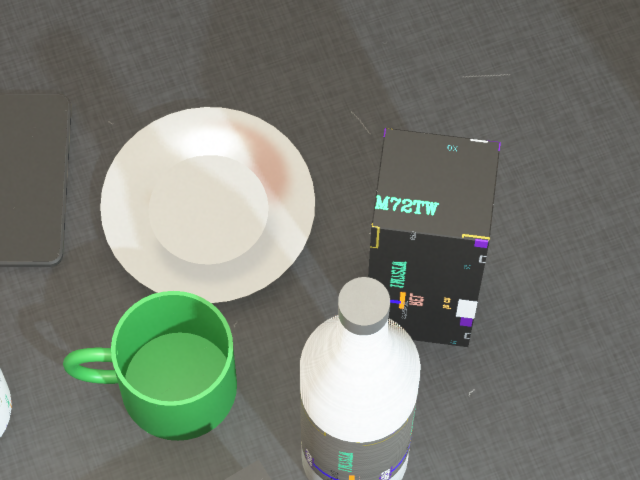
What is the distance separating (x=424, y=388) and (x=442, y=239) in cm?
19.6

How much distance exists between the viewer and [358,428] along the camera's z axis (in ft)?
4.231

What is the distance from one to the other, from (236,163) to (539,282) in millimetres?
244

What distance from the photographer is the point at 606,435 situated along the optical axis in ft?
4.839

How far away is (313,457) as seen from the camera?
4.573ft

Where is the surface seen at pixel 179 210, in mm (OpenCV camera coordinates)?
(-105, -22, 1538)

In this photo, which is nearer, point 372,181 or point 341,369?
point 341,369

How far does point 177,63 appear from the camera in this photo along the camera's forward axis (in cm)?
159.1

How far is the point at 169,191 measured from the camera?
5.066ft

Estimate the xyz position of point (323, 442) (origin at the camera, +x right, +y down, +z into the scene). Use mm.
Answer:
(2, 132, 1341)

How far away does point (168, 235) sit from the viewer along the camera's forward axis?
1530mm

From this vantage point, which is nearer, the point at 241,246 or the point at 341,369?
the point at 341,369

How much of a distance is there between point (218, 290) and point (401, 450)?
20.6 cm

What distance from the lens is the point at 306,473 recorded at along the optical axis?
4.779 feet

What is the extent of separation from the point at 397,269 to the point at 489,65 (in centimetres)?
27.2

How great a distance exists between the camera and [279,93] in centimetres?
158.1

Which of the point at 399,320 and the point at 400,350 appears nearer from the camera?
the point at 400,350
